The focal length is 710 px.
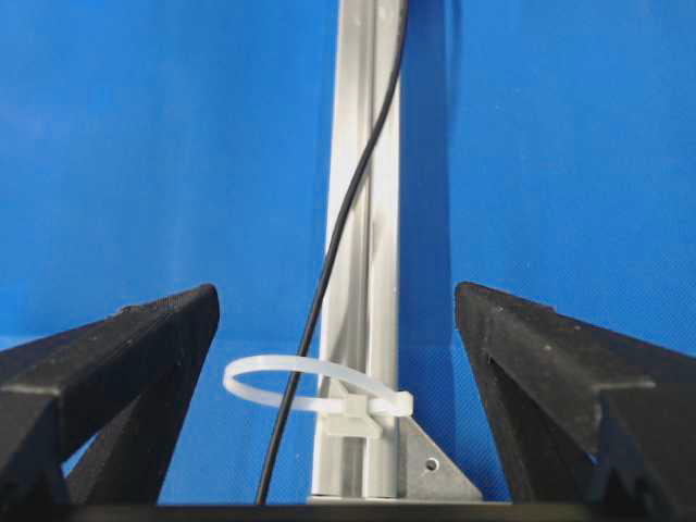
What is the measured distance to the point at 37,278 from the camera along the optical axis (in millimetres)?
322

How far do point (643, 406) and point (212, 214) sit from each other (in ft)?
0.886

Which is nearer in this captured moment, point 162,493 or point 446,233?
point 162,493

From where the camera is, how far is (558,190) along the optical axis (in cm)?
32.3

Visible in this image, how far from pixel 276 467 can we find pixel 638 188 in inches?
7.94

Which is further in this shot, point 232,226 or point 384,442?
point 232,226

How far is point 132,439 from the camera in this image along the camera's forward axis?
0.117m

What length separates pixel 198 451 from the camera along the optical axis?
0.283 m

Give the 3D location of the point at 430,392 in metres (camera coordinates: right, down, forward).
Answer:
(0.035, 0.049, 0.287)

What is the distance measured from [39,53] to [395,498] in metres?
0.303

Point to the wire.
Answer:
(348, 201)

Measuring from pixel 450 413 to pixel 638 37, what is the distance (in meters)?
0.218

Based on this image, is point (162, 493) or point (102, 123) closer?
point (162, 493)

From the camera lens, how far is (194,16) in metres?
0.385

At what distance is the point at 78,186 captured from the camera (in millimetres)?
342

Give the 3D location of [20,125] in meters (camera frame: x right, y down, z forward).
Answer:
(-0.165, -0.074, 0.361)

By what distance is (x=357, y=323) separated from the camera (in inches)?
10.84

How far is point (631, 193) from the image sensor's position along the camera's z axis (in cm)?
32.0
